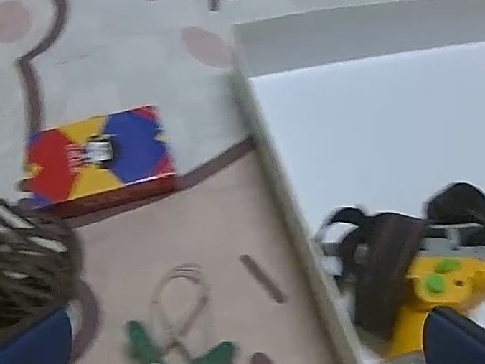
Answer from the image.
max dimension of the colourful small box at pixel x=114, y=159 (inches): 3.7
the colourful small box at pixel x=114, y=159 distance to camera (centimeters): 32.7
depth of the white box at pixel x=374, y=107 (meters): 0.380
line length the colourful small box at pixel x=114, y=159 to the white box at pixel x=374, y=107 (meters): 0.187
